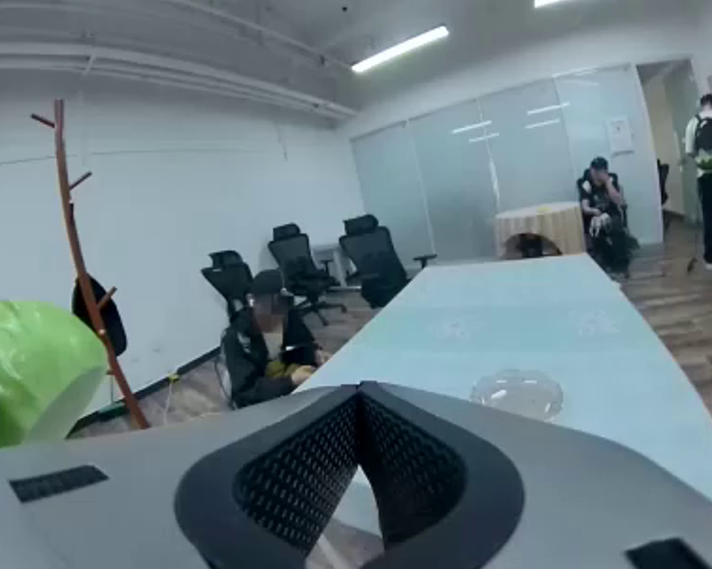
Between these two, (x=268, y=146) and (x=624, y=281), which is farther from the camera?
(x=268, y=146)

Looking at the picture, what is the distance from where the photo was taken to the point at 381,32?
2.84 meters

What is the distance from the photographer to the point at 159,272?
86.86 inches

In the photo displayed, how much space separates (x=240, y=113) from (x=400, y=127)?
2.21m

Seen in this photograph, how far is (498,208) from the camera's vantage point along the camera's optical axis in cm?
343.1

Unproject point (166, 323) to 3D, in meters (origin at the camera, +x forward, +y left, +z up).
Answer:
(2.255, 1.637, -0.369)

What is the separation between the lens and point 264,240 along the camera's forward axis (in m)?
3.07

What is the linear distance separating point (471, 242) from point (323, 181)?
224.8 centimetres

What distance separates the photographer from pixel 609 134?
243.9cm

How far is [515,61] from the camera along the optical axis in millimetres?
2641

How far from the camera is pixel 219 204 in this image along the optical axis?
2648 millimetres

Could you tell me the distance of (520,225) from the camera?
8.417ft

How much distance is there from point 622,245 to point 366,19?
3.92 metres

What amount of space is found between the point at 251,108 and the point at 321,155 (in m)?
1.18

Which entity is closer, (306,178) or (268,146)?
(268,146)

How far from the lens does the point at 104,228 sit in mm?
1825

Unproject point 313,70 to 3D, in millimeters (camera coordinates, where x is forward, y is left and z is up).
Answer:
(3341, 632, 2995)

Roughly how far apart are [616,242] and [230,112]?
452.1 centimetres

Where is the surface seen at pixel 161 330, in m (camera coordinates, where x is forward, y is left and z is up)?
(2.214, 1.667, -0.432)

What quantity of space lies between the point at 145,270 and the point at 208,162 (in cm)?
121.0
